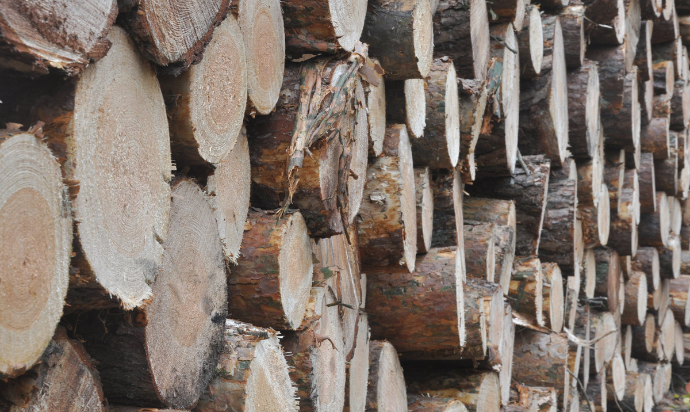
Query: What's the distance from my viewpoint to the circular log cross section at [180, 297] (m)?
Result: 1.38 m.
